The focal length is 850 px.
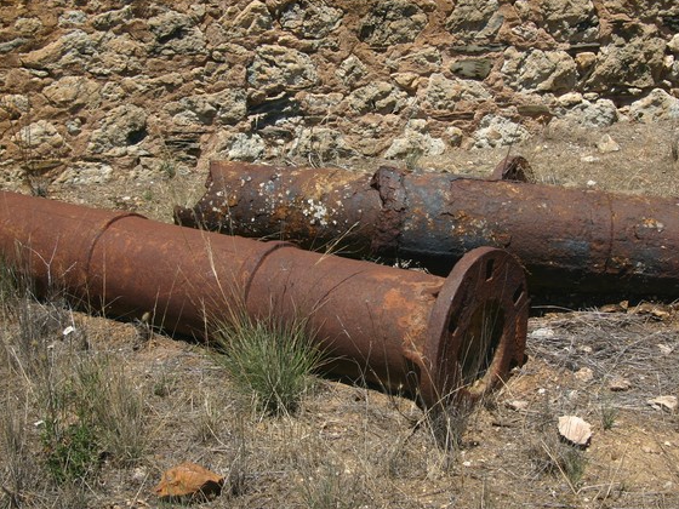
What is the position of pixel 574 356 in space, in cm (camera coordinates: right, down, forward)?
(104, 46, 376)

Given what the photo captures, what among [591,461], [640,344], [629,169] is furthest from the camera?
[629,169]

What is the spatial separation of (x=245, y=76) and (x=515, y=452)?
3.59 meters

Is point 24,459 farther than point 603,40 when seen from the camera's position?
No

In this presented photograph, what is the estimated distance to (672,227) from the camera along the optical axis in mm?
3940

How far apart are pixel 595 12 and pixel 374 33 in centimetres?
163

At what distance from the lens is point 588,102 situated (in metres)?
6.26

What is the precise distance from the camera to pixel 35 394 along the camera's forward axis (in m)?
3.41

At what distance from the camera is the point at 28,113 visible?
5630 millimetres

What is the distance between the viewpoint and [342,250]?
4241 millimetres

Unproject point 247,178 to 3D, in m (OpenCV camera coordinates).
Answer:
(-0.48, -0.40, 4.54)

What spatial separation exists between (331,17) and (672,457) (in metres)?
3.89

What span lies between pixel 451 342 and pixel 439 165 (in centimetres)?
299

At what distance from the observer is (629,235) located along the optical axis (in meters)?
3.94

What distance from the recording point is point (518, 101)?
6.17 m

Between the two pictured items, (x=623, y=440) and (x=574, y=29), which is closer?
(x=623, y=440)

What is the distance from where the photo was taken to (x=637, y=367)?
3.63 metres

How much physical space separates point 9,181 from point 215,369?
9.01ft

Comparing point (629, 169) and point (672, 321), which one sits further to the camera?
point (629, 169)

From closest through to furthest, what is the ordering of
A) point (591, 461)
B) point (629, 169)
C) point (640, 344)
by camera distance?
point (591, 461)
point (640, 344)
point (629, 169)

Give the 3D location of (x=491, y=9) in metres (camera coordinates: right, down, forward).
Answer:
(1.08, -1.74, 5.94)

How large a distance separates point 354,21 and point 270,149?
3.53 ft

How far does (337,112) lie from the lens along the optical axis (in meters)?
6.05
